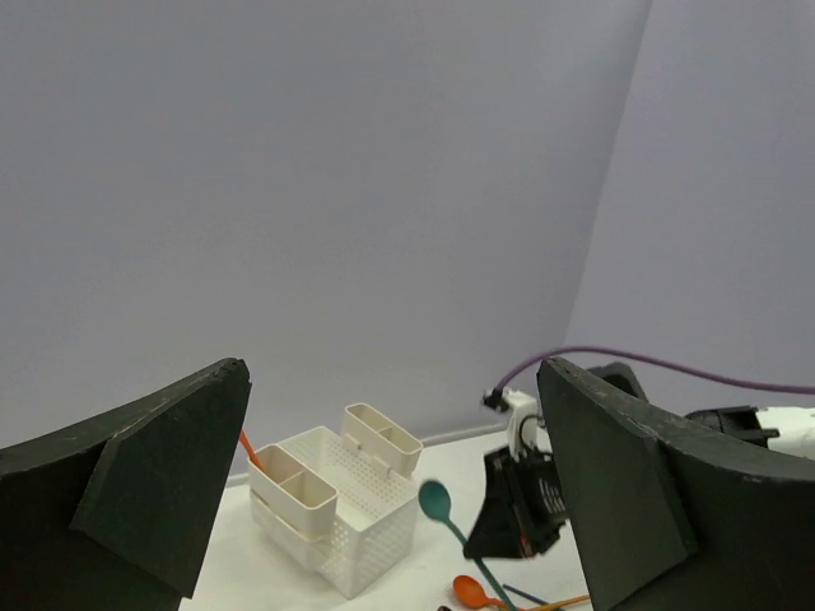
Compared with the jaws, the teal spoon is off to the right.
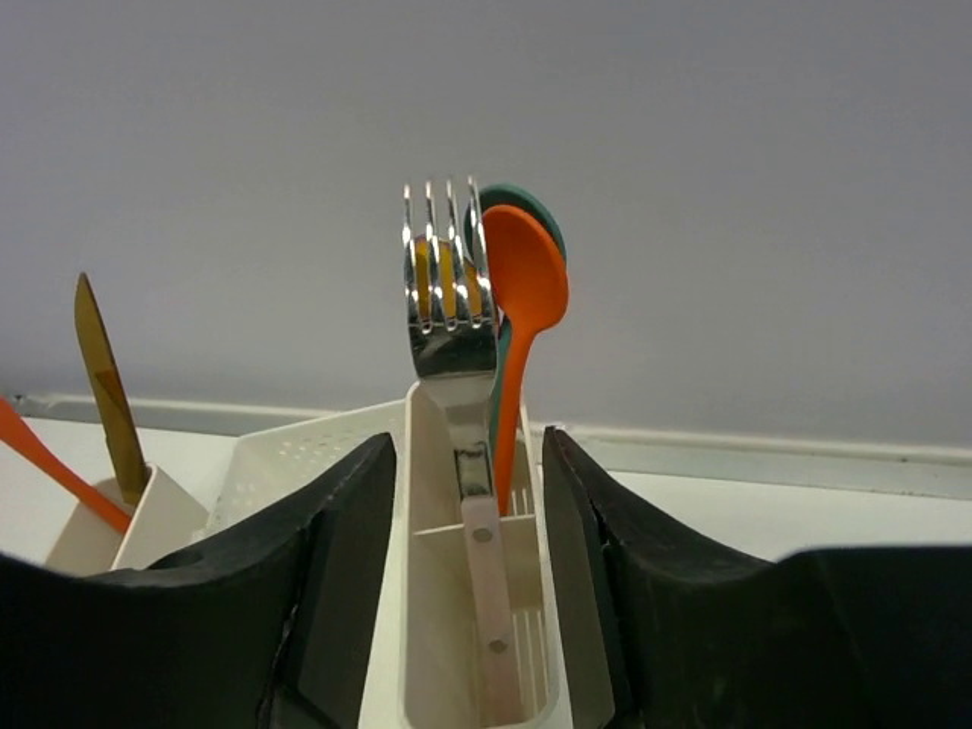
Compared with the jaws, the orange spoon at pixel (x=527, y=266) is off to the right.
